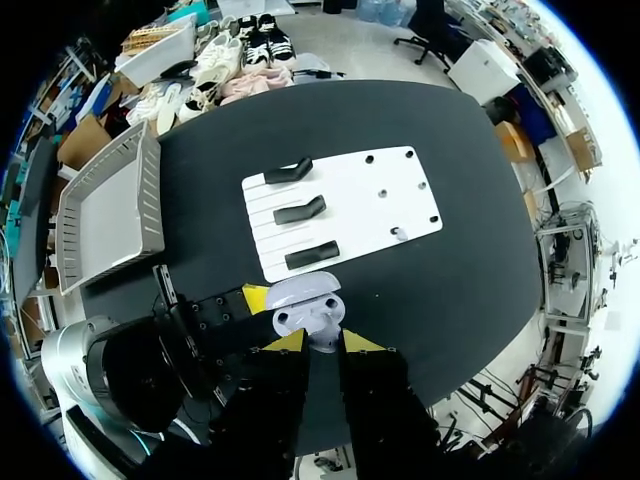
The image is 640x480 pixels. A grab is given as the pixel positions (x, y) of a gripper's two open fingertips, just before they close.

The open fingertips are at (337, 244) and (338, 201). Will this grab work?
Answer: No

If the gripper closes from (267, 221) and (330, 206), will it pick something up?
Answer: Yes

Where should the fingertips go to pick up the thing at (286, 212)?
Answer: [[295, 200], [304, 229]]

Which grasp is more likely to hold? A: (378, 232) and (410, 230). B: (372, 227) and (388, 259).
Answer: A

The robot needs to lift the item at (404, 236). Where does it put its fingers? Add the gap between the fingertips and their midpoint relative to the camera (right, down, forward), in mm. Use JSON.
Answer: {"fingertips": [[385, 220], [402, 250]], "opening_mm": 53, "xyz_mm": [103, -23, 302]}

